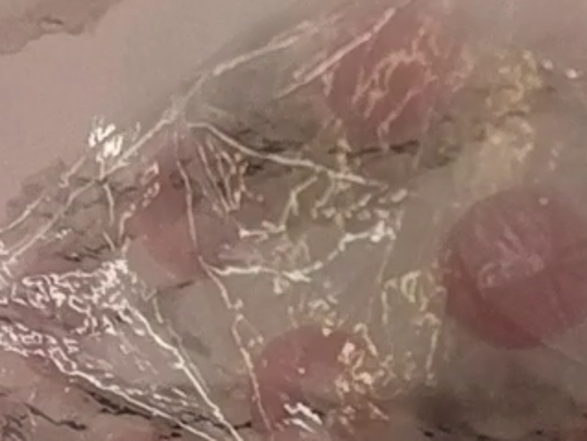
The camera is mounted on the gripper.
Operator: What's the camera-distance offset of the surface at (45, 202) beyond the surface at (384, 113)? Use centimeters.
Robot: Roughly 2.3cm.
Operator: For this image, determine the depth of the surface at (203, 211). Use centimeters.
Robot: Roughly 11.6cm.
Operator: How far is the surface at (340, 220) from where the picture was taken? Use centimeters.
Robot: Roughly 10.7cm.
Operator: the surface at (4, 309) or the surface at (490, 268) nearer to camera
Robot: The surface at (490, 268).
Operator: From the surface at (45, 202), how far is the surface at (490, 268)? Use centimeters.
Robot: Roughly 9.0cm.
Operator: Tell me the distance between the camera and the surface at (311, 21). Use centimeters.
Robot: Roughly 11.2cm.
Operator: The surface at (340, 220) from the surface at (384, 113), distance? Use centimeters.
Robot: Roughly 2.0cm.
